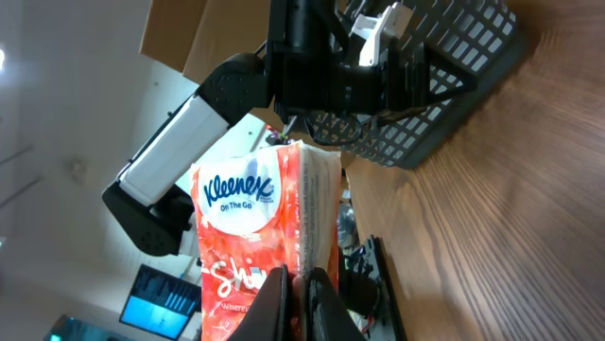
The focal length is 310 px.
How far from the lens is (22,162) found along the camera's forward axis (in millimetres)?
3474

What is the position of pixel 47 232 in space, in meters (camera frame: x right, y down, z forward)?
(-3.135, 0.784, 3.776)

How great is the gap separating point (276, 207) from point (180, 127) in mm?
295

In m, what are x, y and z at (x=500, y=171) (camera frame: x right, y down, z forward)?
(0.290, 0.004, 0.440)

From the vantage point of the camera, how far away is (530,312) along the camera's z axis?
1.049ft

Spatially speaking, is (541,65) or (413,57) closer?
(413,57)

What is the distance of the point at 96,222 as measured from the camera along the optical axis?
147.25 inches

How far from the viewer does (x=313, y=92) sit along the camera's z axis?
1.100ft

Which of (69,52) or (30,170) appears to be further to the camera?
(30,170)

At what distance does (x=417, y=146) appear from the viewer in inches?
24.59

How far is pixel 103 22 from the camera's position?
3046 mm

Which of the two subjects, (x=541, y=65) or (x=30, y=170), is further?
(x=30, y=170)

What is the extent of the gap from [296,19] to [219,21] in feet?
2.119

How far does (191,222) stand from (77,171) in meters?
3.931

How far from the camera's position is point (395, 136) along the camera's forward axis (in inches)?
24.32

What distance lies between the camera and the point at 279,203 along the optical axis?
0.099 metres

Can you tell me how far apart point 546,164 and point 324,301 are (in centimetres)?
43.5
